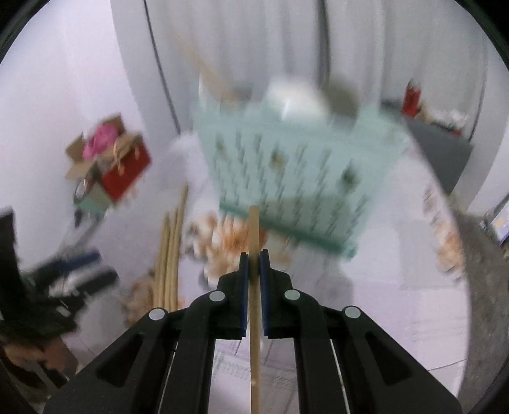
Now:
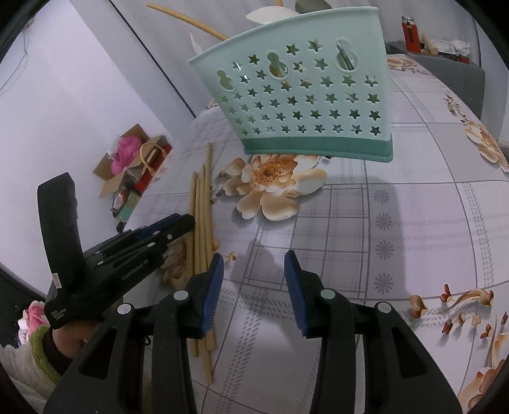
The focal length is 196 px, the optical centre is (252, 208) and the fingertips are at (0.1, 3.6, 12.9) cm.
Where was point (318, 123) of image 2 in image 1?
[298, 211]
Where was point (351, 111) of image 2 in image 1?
[333, 212]
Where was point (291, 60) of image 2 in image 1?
[296, 155]
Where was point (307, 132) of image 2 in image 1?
[285, 214]
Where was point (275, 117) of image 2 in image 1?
[259, 192]
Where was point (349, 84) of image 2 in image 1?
[343, 193]
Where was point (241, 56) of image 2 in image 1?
[246, 132]
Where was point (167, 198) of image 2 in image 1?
[135, 232]
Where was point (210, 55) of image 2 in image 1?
[216, 124]
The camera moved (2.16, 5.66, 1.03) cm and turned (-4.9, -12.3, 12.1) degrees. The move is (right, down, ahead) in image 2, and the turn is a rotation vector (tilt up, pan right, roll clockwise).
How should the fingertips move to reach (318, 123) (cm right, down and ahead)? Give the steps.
Same point in image 1: (298, 211)
Lens distortion: too large to triangulate
Depth by eye ≈ 17.0 cm
Right of the camera ≈ 6.5 cm
Down from the camera ≈ -8.3 cm
Offset = (right, down, depth) − fingertips = (6.5, -8.3, 17.0) − (0.1, 3.6, 12.9) = (6.4, -11.9, 4.1) cm
Between the fingers? no
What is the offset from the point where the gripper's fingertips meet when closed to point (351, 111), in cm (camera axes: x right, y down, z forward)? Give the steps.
Same point in image 1: (333, 212)
Lens distortion: too large to triangulate
Depth by eye ≈ 14.1 cm
Right of the camera ≈ 8.7 cm
Down from the camera ≈ -8.5 cm
Offset = (right, down, depth) − fingertips = (8.7, -8.5, 14.1) − (0.1, 3.6, 12.9) = (8.6, -12.1, 1.2) cm
Between the fingers? no
